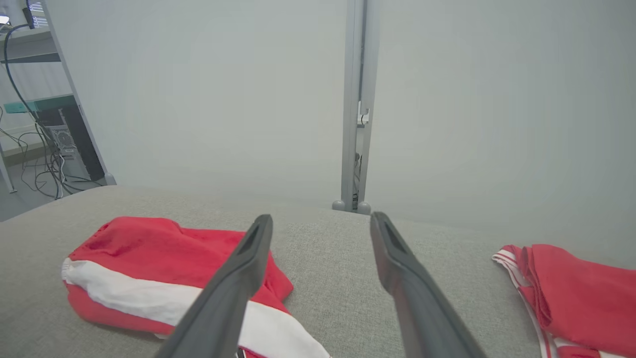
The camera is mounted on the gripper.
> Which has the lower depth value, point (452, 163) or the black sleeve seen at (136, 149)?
Not in the image.
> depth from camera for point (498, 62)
49.6 cm.
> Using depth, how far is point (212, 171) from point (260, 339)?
74.4 cm.
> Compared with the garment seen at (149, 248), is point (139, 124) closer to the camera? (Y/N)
N.
